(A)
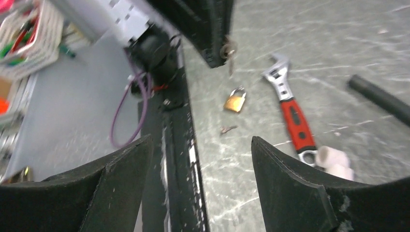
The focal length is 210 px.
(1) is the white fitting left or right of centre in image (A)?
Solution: Right.
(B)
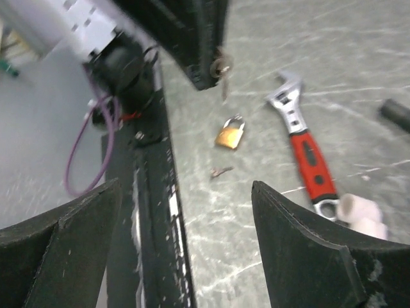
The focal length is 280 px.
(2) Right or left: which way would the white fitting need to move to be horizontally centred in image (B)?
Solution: Left.
